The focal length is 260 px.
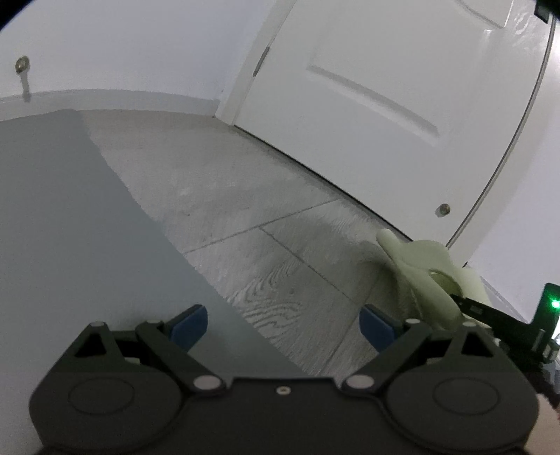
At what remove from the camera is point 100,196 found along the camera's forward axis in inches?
11.20

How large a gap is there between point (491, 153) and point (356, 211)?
41.3cm

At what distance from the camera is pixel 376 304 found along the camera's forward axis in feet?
1.223

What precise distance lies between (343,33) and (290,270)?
0.713m

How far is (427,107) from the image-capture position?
0.545m

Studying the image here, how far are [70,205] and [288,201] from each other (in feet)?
1.319

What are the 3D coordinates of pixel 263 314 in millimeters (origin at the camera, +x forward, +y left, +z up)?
(271, 23, -78)

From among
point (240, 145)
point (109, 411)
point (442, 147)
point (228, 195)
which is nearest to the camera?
point (109, 411)

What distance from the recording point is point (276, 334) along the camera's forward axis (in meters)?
0.256

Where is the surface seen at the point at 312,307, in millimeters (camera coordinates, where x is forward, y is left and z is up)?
(313, -34, -81)

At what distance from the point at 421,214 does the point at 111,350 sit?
716mm

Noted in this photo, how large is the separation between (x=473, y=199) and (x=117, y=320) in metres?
0.749

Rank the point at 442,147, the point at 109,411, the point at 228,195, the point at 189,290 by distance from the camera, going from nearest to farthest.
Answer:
the point at 109,411
the point at 189,290
the point at 228,195
the point at 442,147

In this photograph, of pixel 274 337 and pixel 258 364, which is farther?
pixel 274 337

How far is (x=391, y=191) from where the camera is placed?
662mm

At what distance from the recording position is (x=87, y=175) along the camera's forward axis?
0.992ft

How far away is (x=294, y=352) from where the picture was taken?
0.246 m

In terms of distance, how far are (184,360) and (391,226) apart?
0.709 metres

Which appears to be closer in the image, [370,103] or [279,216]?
[279,216]

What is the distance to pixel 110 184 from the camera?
0.314 metres

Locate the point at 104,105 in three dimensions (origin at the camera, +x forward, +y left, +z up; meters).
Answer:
(0.534, 0.510, 0.383)

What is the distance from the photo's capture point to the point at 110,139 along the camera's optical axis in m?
0.427

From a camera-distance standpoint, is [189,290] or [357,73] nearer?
[189,290]
